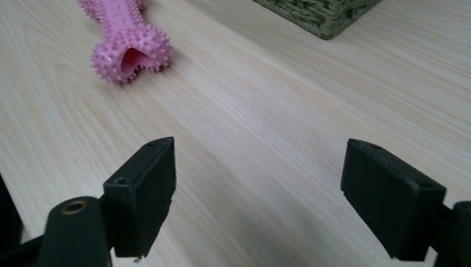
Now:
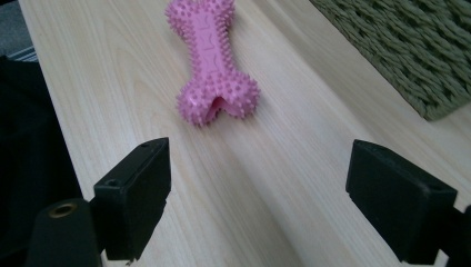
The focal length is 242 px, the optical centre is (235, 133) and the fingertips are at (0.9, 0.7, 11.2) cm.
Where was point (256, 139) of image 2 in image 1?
[177, 85]
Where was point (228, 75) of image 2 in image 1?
[136, 28]
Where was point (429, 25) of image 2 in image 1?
out of view
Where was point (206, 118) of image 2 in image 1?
[122, 70]
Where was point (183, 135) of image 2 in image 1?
[107, 97]
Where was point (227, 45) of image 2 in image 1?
[135, 10]
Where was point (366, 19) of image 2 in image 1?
out of view
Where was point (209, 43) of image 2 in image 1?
[118, 10]
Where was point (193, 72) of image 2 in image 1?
[105, 35]
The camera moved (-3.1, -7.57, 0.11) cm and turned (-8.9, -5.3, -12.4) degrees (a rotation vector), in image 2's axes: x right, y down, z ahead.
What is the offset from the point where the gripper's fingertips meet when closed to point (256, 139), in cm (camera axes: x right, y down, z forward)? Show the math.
Match in image 1: (177, 85)
Lens distortion: small
Without the rotation = (177, 85) rotated by (8.9, 5.3, 12.4) degrees = (214, 36)
Parallax in y = 36 - 139 = -103 px
Pixels from centre = 36 - 133 = -97 px
Depth = (focal length * move down - pixels from centre * move ahead) / parallax = (242 * (-7.57) - (-97) * 0.11) / (-103) = (-1831.94 - (-10.67)) / (-103) = -1821.27 / (-103) = 17.7 cm
Right of the camera = (x - centre x) * depth / focal length = (256 - 235) * 17.7 / 242 = 1.5 cm
Down from the camera = (y - centre y) * depth / focal length = (139 - 133) * 17.7 / 242 = 0.4 cm
Offset = (right, down, depth) - fingertips = (1.5, 0.4, 17.7) - (0.9, 0.7, 11.2) = (0.6, -0.3, 6.5) cm
Between the fingers? no
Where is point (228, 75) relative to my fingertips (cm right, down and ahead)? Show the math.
Match in image 1: (136, 28)
Lens distortion: small
Without the rotation = (136, 28) rotated by (8.9, 5.3, 12.4) degrees = (184, -34)
Parallax in y = -34 - 75 = -109 px
Pixels from centre = -34 - 133 = -167 px
Depth = (focal length * move down - pixels from centre * move ahead) / parallax = (242 * (-7.57) - (-167) * 0.11) / (-109) = (-1831.94 - (-18.37)) / (-109) = -1813.57 / (-109) = 16.6 cm
Right of the camera = (x - centre x) * depth / focal length = (228 - 235) * 16.6 / 242 = -0.5 cm
Down from the camera = (y - centre y) * depth / focal length = (75 - 133) * 16.6 / 242 = -4.0 cm
Offset = (right, down, depth) - fingertips = (-0.5, -4.0, 16.6) - (0.9, 0.7, 11.2) = (-1.4, -4.7, 5.4) cm
Between the fingers? no
